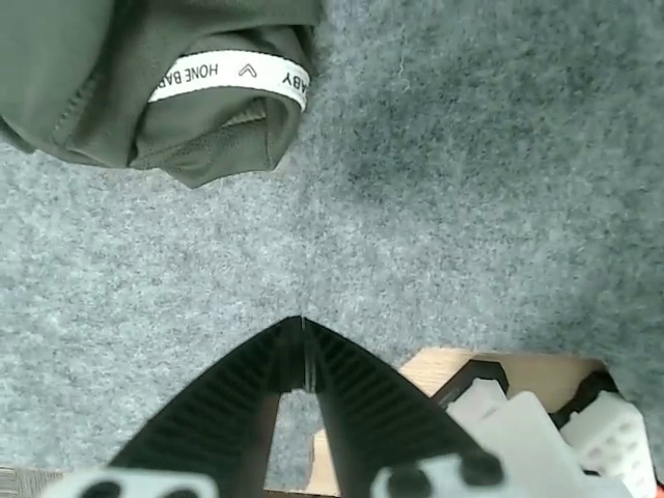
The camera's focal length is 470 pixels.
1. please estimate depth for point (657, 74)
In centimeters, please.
~15.6 centimeters
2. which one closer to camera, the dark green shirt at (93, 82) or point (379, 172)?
the dark green shirt at (93, 82)
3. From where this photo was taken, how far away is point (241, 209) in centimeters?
~17.4 centimeters
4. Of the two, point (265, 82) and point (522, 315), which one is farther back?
point (522, 315)
